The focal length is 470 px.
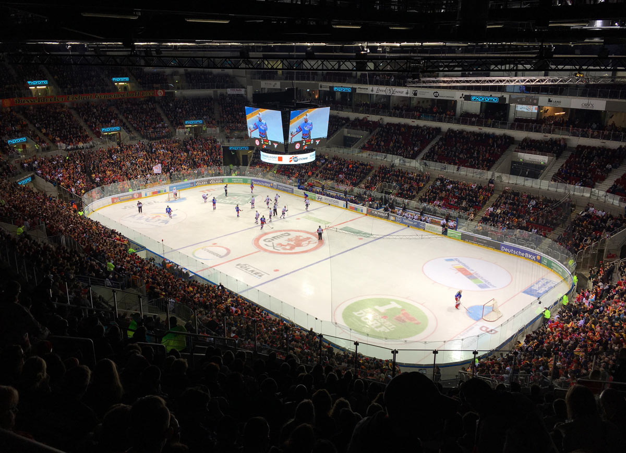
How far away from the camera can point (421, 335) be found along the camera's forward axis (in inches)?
762

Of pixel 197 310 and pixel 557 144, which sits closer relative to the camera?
pixel 197 310

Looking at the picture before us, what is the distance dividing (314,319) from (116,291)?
24.7ft

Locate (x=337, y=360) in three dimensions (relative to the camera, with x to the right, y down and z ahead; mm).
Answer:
(721, 3893, 13609)

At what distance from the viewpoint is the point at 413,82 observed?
126 feet

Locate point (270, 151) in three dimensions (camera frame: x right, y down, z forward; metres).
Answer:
(-3.08, -5.47, 33.94)

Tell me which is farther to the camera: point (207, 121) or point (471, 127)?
point (207, 121)

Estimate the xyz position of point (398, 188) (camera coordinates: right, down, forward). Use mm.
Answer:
(6786, -3009, 37219)

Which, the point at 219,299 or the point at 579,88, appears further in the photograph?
the point at 579,88

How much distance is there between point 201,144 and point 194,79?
10.2m

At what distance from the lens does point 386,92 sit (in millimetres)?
42562

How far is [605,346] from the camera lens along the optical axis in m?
13.1

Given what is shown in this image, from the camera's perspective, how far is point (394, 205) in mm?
35406

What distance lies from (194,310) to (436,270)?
15.7 metres

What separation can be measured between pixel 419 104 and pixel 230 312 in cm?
3511

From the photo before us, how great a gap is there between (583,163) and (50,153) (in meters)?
40.7

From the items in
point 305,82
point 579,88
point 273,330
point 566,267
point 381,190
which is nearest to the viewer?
point 273,330

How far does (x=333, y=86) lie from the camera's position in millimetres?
47469

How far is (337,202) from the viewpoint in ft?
127

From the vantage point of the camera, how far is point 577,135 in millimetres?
32750

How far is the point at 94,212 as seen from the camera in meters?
35.0

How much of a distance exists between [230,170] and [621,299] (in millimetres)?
36163

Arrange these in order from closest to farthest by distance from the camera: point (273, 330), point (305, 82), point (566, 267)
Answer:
point (273, 330) → point (566, 267) → point (305, 82)
